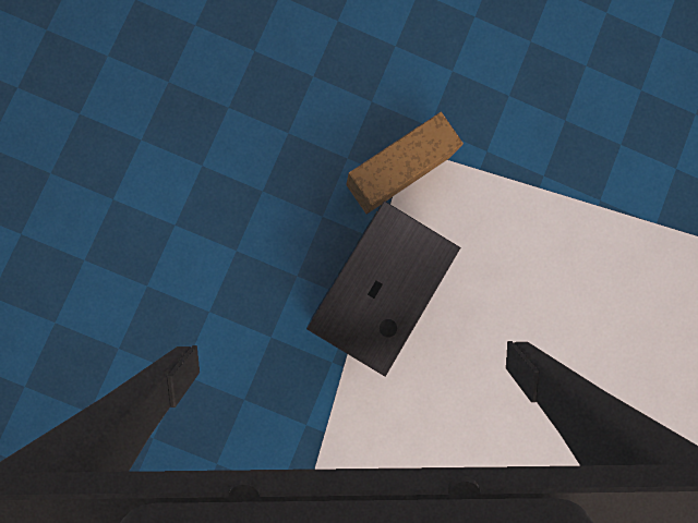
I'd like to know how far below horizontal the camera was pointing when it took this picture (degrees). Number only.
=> 85
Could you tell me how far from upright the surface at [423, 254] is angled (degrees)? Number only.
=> 90
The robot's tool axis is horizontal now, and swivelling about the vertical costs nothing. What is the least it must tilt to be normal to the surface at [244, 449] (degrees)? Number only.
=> 90
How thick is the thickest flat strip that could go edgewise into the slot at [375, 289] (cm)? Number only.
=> 0.4
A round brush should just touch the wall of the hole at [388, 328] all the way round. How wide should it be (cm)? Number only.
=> 0.9
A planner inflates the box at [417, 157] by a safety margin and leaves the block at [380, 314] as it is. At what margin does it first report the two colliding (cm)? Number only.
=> 0.5
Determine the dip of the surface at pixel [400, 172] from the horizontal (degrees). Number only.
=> 0
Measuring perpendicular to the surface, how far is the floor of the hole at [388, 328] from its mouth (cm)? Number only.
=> 1.2
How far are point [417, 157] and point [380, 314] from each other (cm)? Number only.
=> 10.7
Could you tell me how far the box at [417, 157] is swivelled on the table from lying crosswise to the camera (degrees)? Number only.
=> 35
